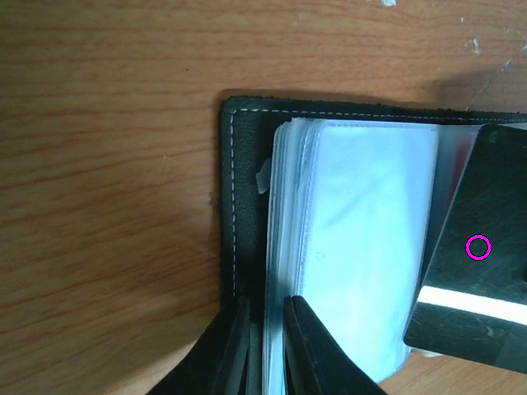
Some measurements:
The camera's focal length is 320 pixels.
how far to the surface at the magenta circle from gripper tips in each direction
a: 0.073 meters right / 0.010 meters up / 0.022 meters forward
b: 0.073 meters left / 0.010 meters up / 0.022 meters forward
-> a
